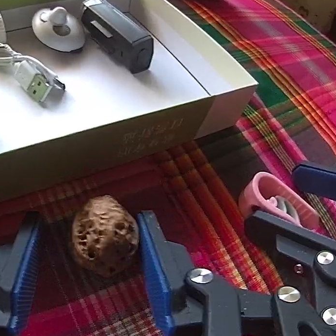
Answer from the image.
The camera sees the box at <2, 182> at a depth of 10.7 cm.
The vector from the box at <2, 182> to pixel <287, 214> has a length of 13.2 cm.
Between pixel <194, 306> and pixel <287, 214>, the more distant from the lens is pixel <287, 214>.
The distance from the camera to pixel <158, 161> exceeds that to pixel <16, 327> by 9.6 cm.
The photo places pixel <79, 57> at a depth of 18.8 cm.
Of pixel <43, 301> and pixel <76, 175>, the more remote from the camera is pixel <76, 175>.
